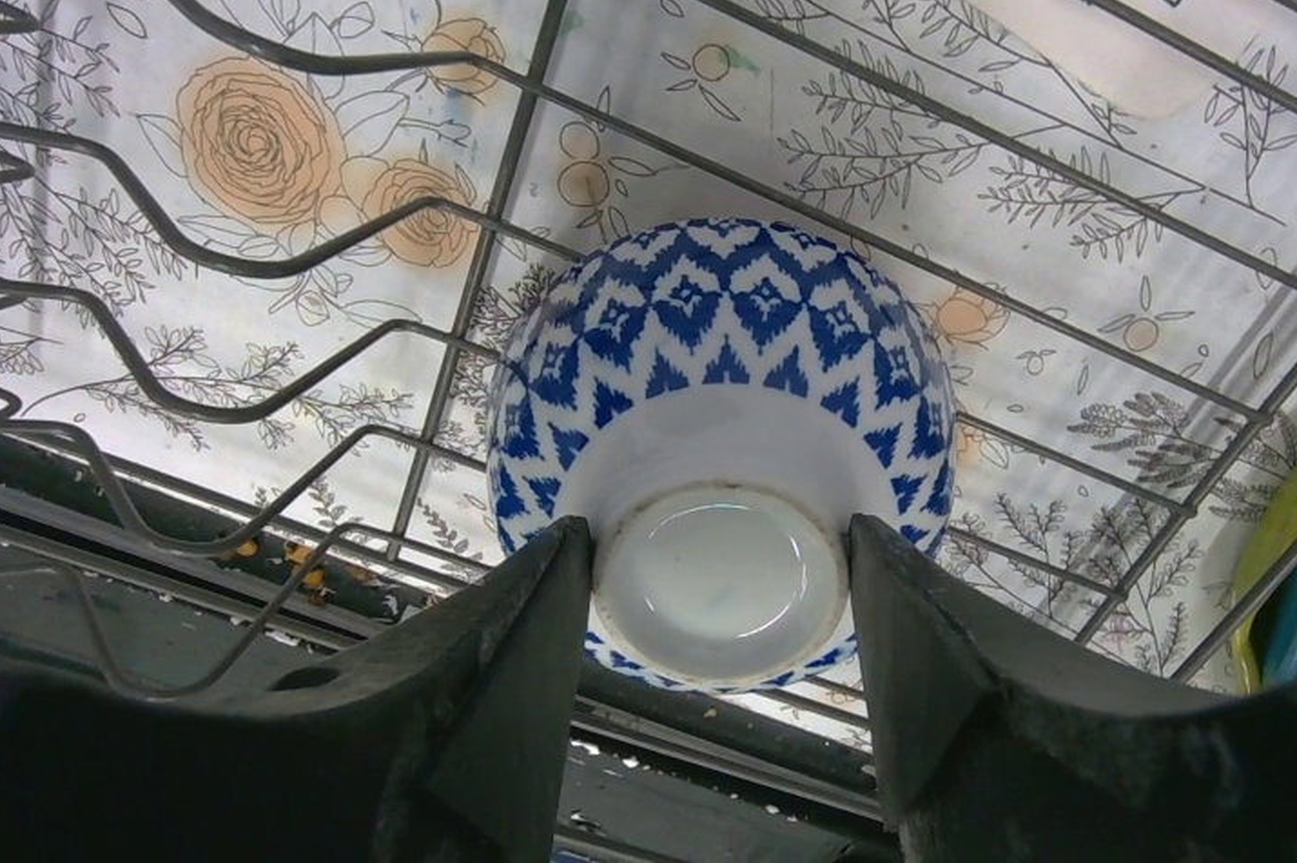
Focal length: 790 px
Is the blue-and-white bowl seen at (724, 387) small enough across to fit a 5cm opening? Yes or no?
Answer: No
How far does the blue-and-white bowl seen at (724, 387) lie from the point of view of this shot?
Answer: Depth: 13.4cm.
